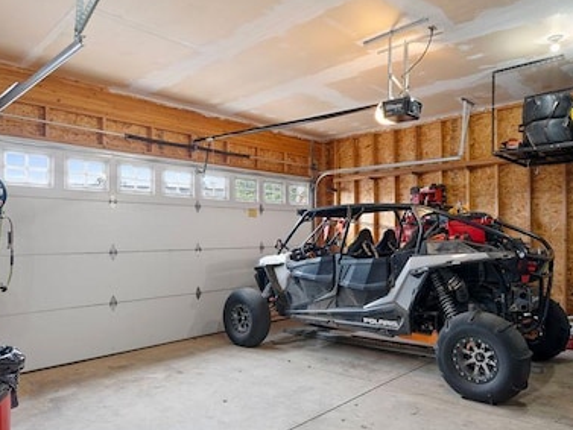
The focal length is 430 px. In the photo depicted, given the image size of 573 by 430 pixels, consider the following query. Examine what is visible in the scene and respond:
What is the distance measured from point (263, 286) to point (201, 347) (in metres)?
1.09

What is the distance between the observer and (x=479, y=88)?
5.22 meters

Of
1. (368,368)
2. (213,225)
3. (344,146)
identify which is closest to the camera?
(368,368)

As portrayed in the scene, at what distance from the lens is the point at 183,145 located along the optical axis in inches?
236

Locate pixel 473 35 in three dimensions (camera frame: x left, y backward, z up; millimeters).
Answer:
(-1680, -3846, 1596)

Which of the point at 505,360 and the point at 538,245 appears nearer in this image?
the point at 505,360

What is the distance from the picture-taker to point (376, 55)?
14.0 ft

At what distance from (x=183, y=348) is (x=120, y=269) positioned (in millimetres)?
1236

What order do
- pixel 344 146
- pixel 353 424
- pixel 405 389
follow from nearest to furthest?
pixel 353 424
pixel 405 389
pixel 344 146

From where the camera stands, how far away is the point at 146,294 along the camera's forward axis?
18.0 feet

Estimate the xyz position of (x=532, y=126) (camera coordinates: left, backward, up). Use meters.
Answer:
(-2.67, -4.57, 0.94)

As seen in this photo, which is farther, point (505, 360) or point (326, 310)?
point (326, 310)

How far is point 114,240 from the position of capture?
524cm

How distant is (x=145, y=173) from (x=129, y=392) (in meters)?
2.83

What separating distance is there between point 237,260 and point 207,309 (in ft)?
2.89

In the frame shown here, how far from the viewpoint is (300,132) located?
24.8 ft

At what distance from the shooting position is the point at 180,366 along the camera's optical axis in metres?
4.51

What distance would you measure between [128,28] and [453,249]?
11.4 ft

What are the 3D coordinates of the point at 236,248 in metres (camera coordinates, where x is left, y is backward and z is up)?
(0.75, -6.57, -0.53)

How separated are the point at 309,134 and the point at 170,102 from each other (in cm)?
267

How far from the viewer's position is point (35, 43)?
4094 mm

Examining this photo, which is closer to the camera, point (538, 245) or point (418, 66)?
point (418, 66)

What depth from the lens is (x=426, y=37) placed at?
3874 millimetres
